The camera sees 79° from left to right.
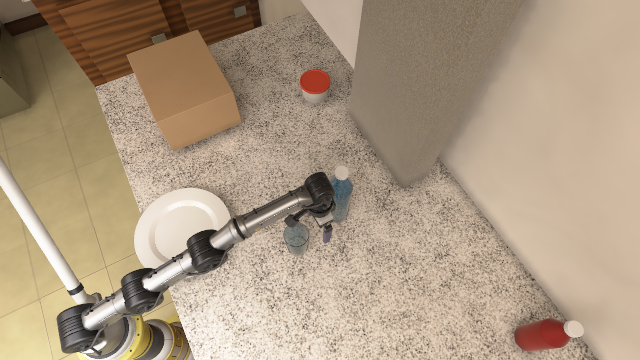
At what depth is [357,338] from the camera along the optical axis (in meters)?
1.02

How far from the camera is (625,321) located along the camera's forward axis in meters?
0.87

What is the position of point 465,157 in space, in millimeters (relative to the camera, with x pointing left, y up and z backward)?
(-427, 66, -1143)

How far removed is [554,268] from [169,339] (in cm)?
119.7

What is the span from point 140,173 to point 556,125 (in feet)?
3.76

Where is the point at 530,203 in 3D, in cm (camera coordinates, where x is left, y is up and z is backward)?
(-53.0, -5.9, -98.2)

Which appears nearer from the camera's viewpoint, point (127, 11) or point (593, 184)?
point (593, 184)

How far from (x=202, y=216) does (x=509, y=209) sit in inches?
34.49

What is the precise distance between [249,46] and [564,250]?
1.23 metres

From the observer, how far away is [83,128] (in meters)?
2.41

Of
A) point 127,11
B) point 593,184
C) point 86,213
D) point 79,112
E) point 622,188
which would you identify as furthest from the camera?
point 79,112

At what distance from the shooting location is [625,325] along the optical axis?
878mm

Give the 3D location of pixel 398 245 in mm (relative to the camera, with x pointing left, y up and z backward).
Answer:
(-229, -191, -1138)

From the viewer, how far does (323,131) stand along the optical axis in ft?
4.32

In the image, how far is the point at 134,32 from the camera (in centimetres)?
202.8

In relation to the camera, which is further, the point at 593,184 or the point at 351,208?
the point at 351,208

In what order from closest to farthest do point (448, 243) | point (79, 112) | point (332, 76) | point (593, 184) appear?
point (593, 184)
point (448, 243)
point (332, 76)
point (79, 112)

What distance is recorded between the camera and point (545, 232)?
3.212 feet

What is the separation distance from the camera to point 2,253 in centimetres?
204.2

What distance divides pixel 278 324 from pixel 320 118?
67.9 centimetres

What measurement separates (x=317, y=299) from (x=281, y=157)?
46.4 cm

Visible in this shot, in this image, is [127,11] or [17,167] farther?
[17,167]

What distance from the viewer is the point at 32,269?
6.582 feet
